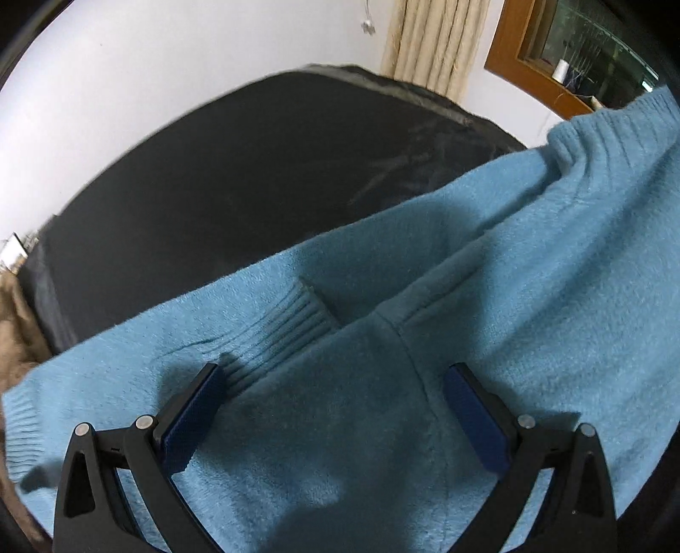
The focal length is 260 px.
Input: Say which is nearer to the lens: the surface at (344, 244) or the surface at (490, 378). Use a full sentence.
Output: Of the surface at (344, 244) and the surface at (490, 378), the camera is closer to the surface at (490, 378).
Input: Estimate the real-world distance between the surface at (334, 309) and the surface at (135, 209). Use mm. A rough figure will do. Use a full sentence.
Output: Between the surface at (334, 309) and the surface at (135, 209), the distance is 243 mm.
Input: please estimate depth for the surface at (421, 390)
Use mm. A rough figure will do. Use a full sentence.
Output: In camera coordinates, the surface at (421, 390) has a depth of 104 mm.
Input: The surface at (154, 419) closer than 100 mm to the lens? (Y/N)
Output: Y.
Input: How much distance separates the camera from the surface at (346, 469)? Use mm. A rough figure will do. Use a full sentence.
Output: The surface at (346, 469) has a depth from the camera of 89 mm.
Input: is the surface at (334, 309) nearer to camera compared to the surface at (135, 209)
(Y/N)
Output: Y.
